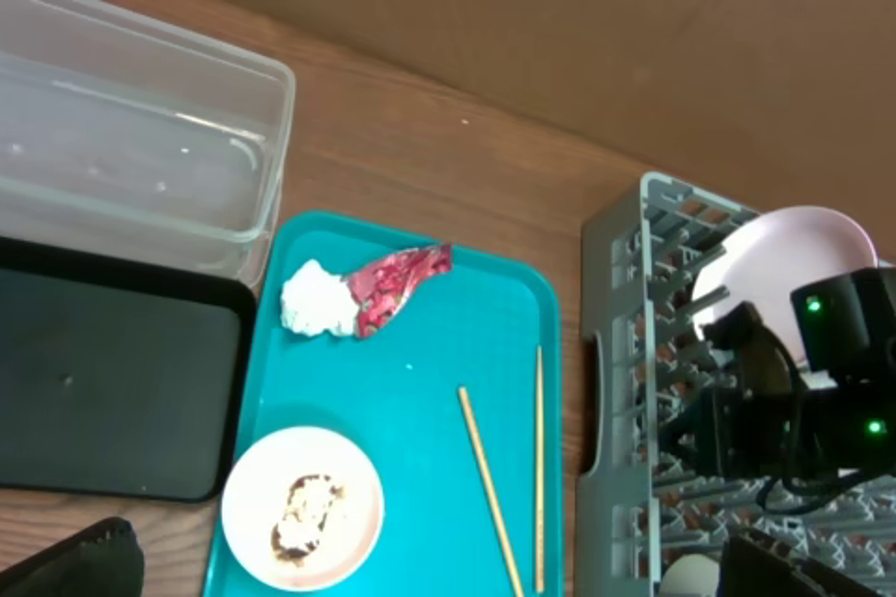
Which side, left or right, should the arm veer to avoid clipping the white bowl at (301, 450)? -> Right
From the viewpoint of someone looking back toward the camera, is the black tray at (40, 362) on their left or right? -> Right
